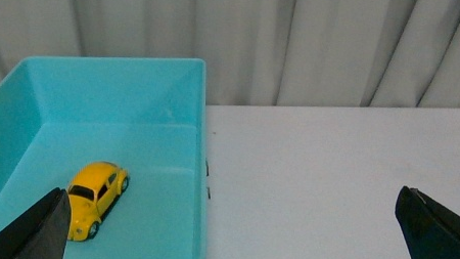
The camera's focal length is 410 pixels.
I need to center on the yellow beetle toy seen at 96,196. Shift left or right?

The yellow beetle toy seen at 96,196 lies to the gripper's left.

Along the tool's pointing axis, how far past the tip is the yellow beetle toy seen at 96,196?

Along the tool axis, the yellow beetle toy seen at 96,196 sits beyond the tool tip by 231 millimetres.

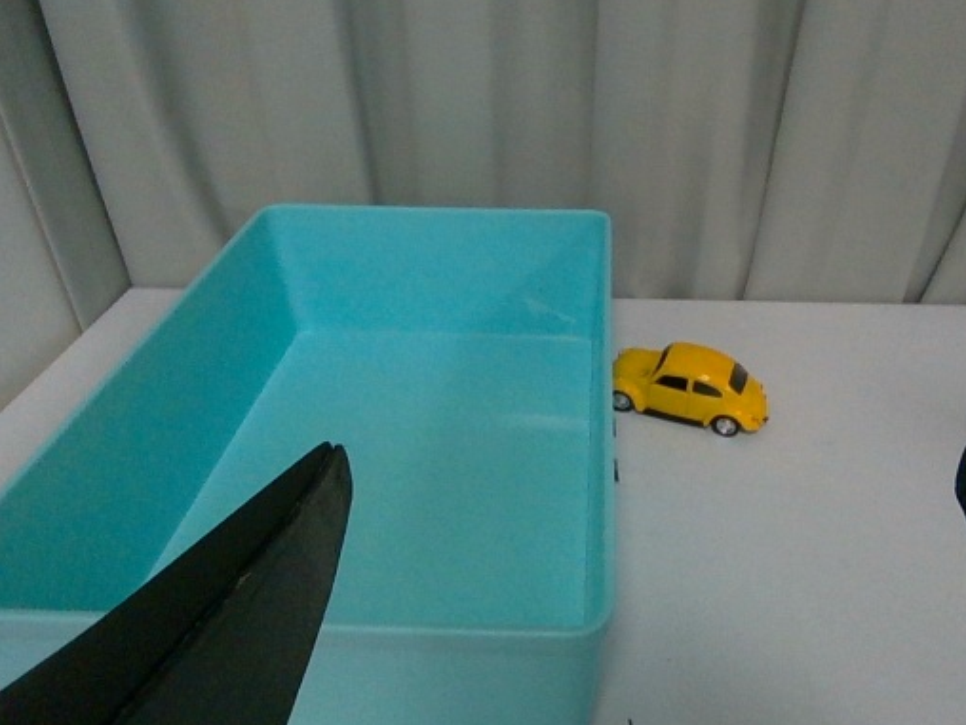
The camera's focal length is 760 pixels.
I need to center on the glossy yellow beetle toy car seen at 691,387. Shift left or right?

The glossy yellow beetle toy car seen at 691,387 lies to the gripper's right.

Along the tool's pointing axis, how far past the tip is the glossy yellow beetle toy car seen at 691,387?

Along the tool axis, the glossy yellow beetle toy car seen at 691,387 sits beyond the tool tip by 301 millimetres.

